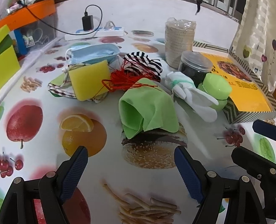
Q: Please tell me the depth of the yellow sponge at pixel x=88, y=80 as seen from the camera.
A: approximately 0.170 m
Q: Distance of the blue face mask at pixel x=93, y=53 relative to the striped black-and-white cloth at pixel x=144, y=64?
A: approximately 0.094 m
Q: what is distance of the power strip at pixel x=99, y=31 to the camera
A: approximately 0.433 m
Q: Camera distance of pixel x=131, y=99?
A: approximately 0.130 m
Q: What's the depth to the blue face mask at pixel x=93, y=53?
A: approximately 0.200 m
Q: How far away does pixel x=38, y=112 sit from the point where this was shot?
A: approximately 0.183 m
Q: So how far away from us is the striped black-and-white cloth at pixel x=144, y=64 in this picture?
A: approximately 0.225 m
